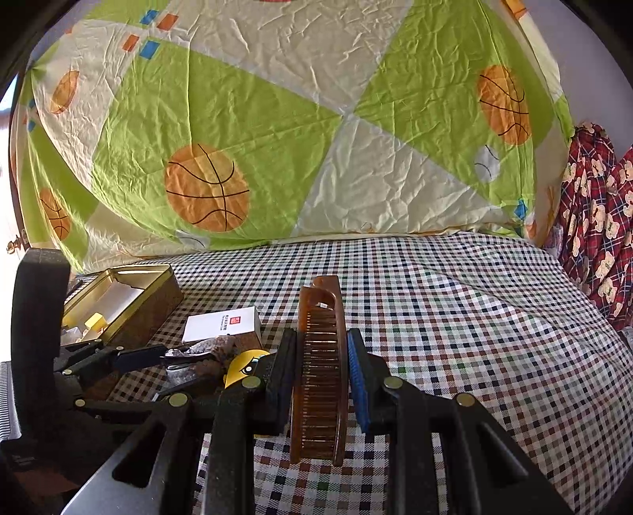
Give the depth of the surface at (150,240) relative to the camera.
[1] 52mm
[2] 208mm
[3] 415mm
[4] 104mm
[3] 415mm

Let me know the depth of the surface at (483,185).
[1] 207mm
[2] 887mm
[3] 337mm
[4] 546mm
[3] 337mm

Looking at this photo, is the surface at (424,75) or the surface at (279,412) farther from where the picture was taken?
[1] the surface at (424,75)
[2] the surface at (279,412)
[1] the surface at (424,75)

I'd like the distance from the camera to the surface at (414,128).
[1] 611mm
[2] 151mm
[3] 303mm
[3] 303mm

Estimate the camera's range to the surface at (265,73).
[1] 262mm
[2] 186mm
[1] 262mm

